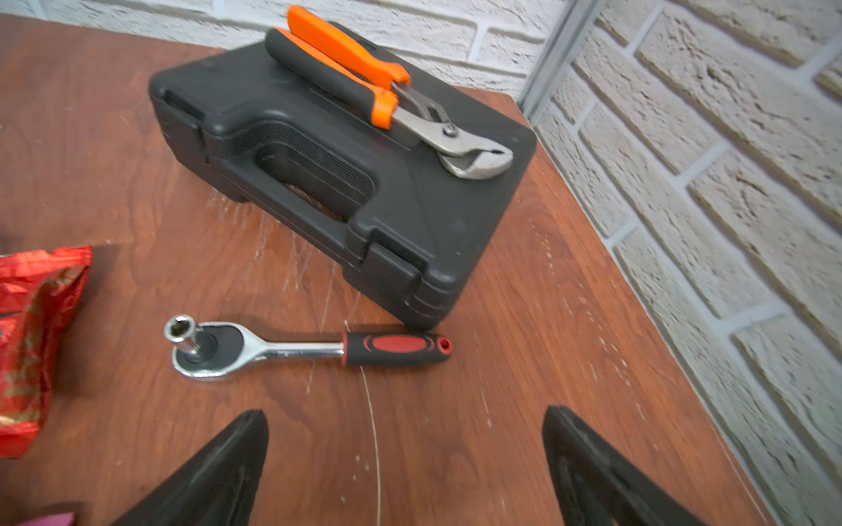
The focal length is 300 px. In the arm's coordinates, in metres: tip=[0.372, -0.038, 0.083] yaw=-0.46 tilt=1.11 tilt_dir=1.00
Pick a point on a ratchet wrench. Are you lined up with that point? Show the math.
Ratchet wrench: pixel (214, 347)
Where the gripper would land if it went straight down: (379, 452)
Gap right in the image: about -0.087 m
Gap up in the image: about 0.037 m
Image right, in the arm's axes = (cos(yaw), sin(yaw)) = (cos(-0.46), sin(-0.46)) = (0.896, -0.444)
Image up, in the arm's axes = (-sin(yaw), cos(yaw)) = (0.444, 0.896)
Move = gap right * image right + gap up * image up = -0.087 * (0.896, -0.444) + 0.037 * (0.444, 0.896) = (-0.062, 0.072) m
Target = tip + move = (0.372, -0.038) + (-0.062, 0.072) = (0.310, 0.034) m
Distance to move = sqrt((-0.062)^2 + 0.072^2) = 0.095 m
Lined up (within 0.02 m)? 0.095 >= 0.02, so no
